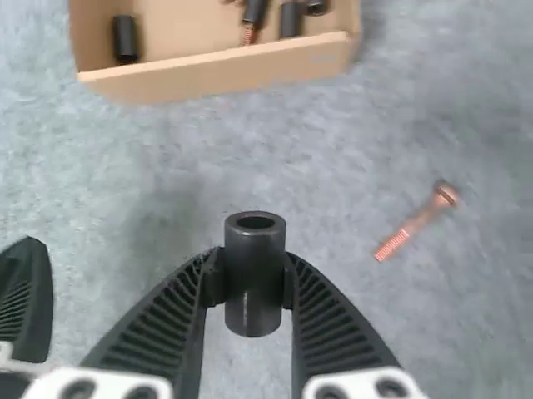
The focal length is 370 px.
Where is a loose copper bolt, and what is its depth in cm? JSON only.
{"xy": [415, 224], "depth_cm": 27.6}
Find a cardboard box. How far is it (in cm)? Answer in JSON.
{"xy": [207, 66], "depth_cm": 25.0}
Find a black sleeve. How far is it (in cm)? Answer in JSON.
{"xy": [254, 240], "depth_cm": 11.4}
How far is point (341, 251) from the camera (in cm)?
29.2
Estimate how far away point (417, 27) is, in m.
0.289
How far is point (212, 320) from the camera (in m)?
0.305
